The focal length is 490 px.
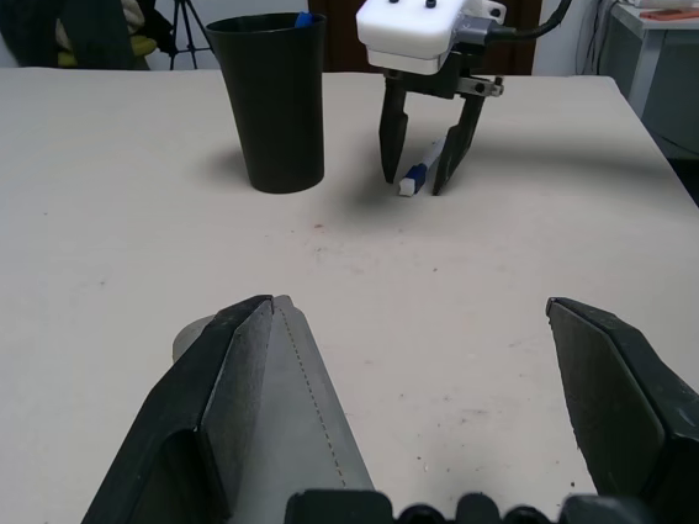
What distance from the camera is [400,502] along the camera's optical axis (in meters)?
0.166

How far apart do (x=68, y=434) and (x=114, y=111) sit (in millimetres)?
487

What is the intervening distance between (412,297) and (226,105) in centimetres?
41.9

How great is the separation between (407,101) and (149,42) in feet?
4.545

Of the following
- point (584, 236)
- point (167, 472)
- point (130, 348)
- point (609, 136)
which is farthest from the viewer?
point (609, 136)

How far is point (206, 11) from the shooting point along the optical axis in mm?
2141

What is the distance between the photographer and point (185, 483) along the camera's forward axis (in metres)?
0.076

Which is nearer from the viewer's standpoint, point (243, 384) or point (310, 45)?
point (243, 384)

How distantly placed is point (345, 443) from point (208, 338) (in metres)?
0.085

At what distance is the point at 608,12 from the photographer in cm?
162.2

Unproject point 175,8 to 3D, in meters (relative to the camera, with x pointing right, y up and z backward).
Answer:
(-0.755, 1.103, -2.099)

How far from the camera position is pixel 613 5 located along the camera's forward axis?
4.538 feet

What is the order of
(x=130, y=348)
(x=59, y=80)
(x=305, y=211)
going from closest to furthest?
(x=130, y=348) → (x=305, y=211) → (x=59, y=80)

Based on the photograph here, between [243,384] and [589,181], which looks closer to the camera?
[243,384]

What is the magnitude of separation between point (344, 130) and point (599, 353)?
0.420 m

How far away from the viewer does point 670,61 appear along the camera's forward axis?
5.638ft

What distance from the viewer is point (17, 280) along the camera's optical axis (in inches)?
11.62

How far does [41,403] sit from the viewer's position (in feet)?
0.702

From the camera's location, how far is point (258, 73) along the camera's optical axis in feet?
1.025

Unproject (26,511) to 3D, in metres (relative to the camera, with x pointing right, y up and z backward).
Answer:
(-0.114, -0.088, -0.174)

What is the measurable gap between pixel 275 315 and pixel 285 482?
3.13 inches

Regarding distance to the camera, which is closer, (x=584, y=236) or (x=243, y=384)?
(x=243, y=384)

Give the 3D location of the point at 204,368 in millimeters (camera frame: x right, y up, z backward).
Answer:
(-26, -19, -88)
